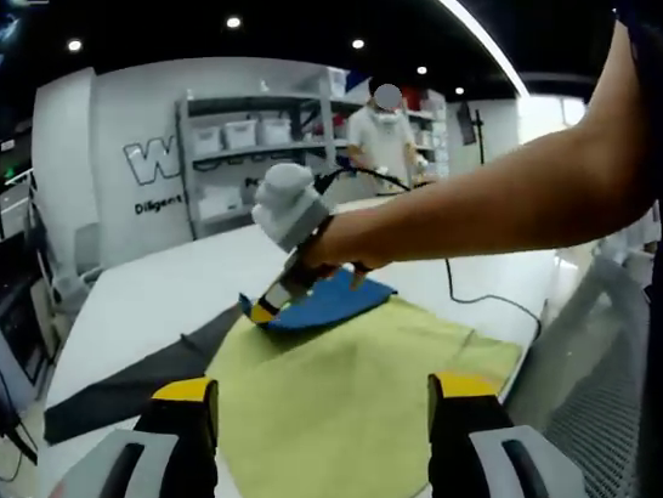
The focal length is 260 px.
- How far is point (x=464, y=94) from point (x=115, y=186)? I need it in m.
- About 6.27 m.
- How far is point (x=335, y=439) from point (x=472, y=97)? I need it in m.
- About 6.14 m.
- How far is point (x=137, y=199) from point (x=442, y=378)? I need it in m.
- About 2.83 m.
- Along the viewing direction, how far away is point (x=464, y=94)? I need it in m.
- About 4.36 m.
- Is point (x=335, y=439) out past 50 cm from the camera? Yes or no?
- No.
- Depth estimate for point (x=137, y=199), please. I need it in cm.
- About 202 cm.
